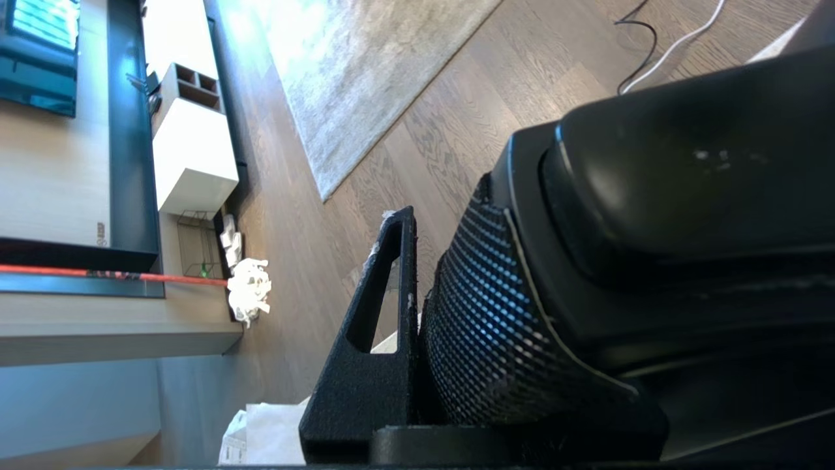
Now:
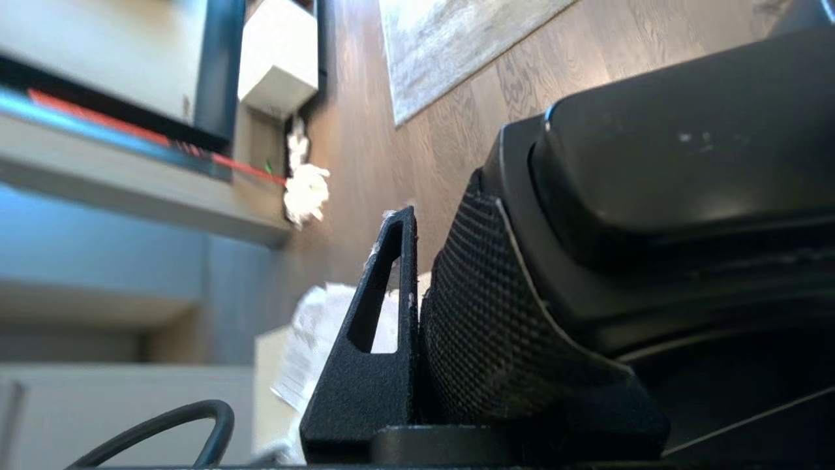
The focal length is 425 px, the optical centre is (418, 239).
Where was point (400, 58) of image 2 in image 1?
[312, 134]
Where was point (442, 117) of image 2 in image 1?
[365, 181]
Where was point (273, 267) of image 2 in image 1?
[230, 374]
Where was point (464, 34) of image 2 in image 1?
[367, 99]
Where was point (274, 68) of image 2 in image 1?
[187, 170]
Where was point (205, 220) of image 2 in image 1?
[143, 346]
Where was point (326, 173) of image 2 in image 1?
[265, 263]
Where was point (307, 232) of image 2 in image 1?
[258, 329]
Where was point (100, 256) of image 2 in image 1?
[29, 416]
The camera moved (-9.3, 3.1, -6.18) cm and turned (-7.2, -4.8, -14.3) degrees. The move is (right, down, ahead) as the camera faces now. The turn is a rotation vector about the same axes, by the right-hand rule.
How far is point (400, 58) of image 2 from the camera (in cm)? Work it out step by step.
Same point in image 1: (312, 134)
Lens distortion: small
Without the rotation = (312, 134) rotated by (7.2, 4.8, 14.3) degrees = (382, 58)
Parallax in x = 382 − 400 = -18 px
Pixels from centre = 382 − 418 = -36 px
Depth = (focal length × move right − pixels from centre × move ahead) ÷ parallax = (425 × (-9.3) − (-36) × (-6.18)) ÷ (-18) = (-3952.5 − 222.48) ÷ (-18) = -4174.98 ÷ (-18) = 231.9 cm
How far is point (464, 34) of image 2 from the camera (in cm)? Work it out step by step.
Same point in image 1: (367, 99)
Lens distortion: small
Without the rotation = (367, 99) rotated by (7.2, 4.8, 14.3) degrees = (445, 34)
Parallax in x = 445 − 464 = -19 px
Pixels from centre = 445 − 418 = 27 px
Depth = (focal length × move right − pixels from centre × move ahead) ÷ parallax = (425 × (-9.3) − 27 × (-6.18)) ÷ (-19) = (-3952.5 − (-166.86)) ÷ (-19) = -3785.64 ÷ (-19) = 199.2 cm
